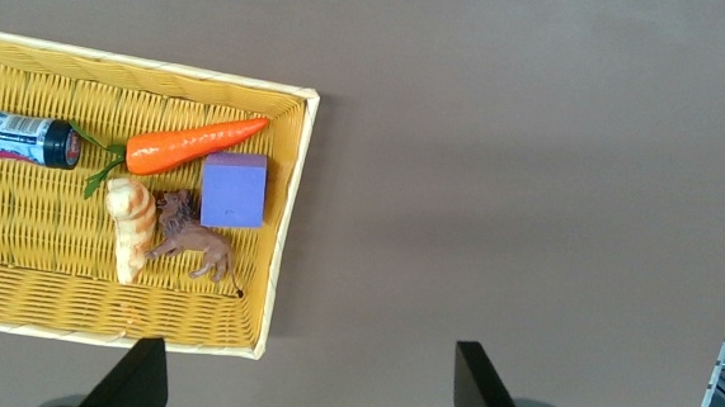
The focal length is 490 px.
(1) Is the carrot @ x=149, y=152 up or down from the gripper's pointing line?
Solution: Shift up.
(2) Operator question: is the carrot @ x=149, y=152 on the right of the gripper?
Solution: no
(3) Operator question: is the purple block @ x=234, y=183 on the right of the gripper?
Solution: no
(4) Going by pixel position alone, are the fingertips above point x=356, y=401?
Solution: Yes.
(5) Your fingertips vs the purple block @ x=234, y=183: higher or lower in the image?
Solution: In the image, the fingertips appear lower than the purple block @ x=234, y=183.
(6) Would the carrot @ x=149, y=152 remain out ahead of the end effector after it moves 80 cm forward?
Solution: no
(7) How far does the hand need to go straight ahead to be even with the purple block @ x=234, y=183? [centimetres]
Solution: About 31.4 cm along the axis.
